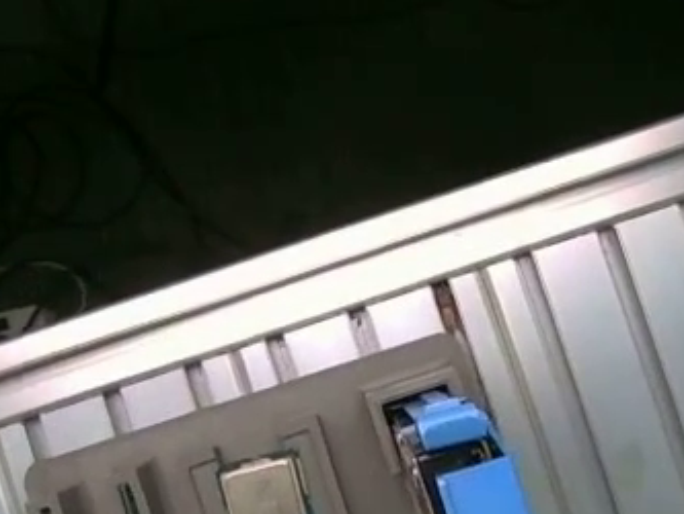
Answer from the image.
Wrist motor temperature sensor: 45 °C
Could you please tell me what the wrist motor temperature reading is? It is 45 °C.
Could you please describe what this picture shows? A grey plate with slots holding a blue and black part and a square metallic piece sits on a ridged silvery metal surface, with dark cables in the shadowy background.
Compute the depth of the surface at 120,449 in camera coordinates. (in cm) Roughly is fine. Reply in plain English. The surface at 120,449 is at a depth of 36 centimeters.
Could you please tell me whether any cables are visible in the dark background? Yes, there are.
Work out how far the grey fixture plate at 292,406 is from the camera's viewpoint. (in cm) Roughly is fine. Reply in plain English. Relative to the camera, the grey fixture plate at 292,406 sits at a depth of 36 centimeters.
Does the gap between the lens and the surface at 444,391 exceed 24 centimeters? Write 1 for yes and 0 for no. 1
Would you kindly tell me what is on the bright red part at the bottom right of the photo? That part is blue, not red.
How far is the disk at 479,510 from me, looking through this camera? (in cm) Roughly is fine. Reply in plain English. From the viewpoint of this photo, the disk at 479,510 is 21 centimeters away.
